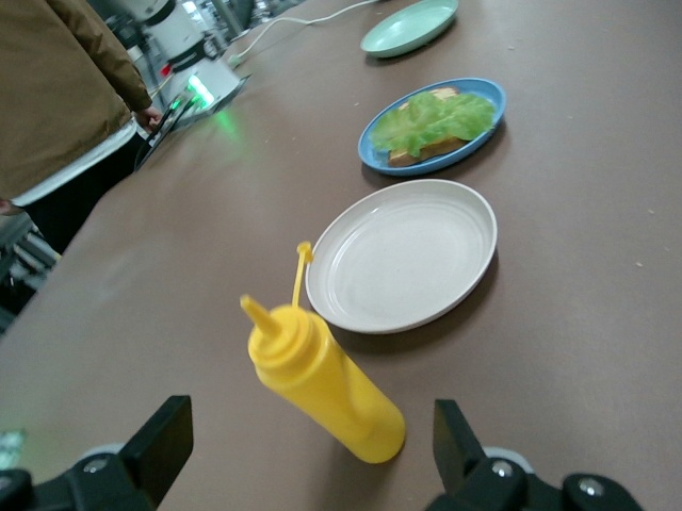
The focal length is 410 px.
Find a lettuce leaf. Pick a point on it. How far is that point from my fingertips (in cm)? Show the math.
Where the fingertips would meet: at (316, 407), depth ≈ 16.4 cm
Lettuce leaf: at (432, 119), depth ≈ 52.0 cm
Forward = object depth - fingertip depth = 52.0 - 16.4 = 35.6 cm
Right of the fingertips ≈ 12.3 cm
Down from the fingertips ≈ -23.4 cm
Straight-line distance = sqrt(forward^2 + right^2 + down^2) = sqrt(35.6^2 + 12.3^2 + (-23.4)^2) = 44.3 cm
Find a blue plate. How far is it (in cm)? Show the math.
Position in the image: (375, 159)
Edges: (364, 162), (503, 92)
Apparent span = sqrt((503 - 364)^2 + (162 - 92)^2) = 156 px
Actual span ≈ 19.4 cm
Depth = focal length * actual span / apparent span = 410 * 19.4 / 156 = 51.0 cm
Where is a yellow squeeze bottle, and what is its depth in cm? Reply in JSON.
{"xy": [302, 364], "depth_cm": 21.7}
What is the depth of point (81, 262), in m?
0.80
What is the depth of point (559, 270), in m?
0.34
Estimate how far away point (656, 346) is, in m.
0.28
